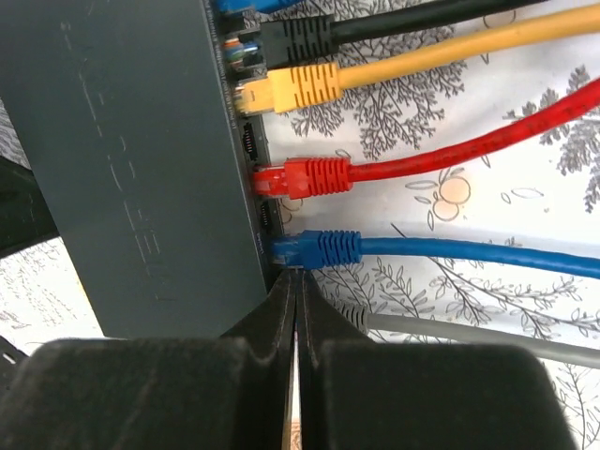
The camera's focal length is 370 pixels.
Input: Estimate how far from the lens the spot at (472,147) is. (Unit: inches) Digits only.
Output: 4.3
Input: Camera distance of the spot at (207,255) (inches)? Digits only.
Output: 5.5
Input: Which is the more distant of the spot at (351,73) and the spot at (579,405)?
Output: spot at (579,405)
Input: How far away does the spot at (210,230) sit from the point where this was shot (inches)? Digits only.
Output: 5.3
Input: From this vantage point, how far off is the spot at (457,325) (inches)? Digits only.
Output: 5.7
